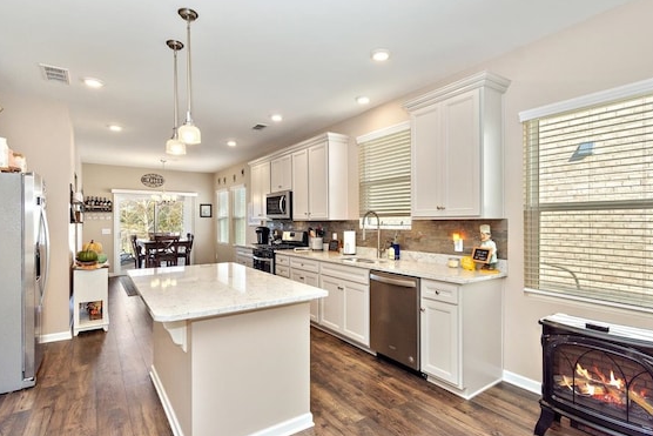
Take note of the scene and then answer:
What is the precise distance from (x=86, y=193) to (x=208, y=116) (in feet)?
17.3

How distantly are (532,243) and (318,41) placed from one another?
7.27 feet

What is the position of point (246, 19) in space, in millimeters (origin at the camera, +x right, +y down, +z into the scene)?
(-528, -1302, 2385)

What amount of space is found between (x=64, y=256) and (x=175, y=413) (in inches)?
110

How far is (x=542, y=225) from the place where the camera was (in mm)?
2639

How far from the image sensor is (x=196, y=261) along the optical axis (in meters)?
9.37

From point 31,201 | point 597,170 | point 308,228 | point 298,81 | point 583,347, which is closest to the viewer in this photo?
point 583,347

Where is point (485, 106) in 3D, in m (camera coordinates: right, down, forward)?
(1.22, -0.85, 2.73)

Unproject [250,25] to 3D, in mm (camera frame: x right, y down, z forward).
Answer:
(-512, -1302, 2455)

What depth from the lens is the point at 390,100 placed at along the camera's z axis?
394 cm

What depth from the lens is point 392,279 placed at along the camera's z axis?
3.04 m

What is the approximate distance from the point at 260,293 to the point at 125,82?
8.85ft

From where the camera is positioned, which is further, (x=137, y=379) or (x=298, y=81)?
(x=298, y=81)

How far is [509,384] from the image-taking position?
276cm

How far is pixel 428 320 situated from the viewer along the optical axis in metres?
2.76

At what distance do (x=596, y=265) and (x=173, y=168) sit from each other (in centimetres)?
879

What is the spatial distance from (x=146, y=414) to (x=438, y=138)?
9.91 feet

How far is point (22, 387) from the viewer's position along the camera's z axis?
2.74 m

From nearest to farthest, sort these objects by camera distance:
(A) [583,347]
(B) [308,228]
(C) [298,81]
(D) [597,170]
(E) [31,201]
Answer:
1. (A) [583,347]
2. (D) [597,170]
3. (E) [31,201]
4. (C) [298,81]
5. (B) [308,228]

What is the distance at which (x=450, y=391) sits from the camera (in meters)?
2.63

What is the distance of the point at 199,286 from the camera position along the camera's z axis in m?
2.29

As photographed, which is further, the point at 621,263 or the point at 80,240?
the point at 80,240
